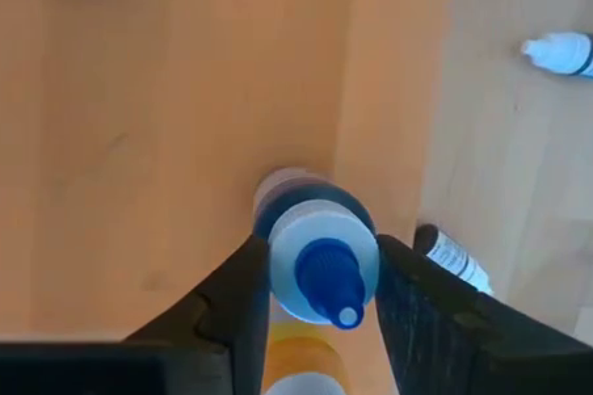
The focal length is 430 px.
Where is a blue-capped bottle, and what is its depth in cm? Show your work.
Position in the image: (314, 222)
Opposite edges: (270, 248), (377, 248)
Size in pixels = 377 - 270 = 107 px
Physical size ≈ 2.4 cm
Depth = focal length * physical size / size in pixels = 430 * 2.4 / 107 = 9.6 cm
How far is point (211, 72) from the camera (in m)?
0.179
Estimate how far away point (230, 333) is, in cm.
6.3
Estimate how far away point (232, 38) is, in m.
0.177
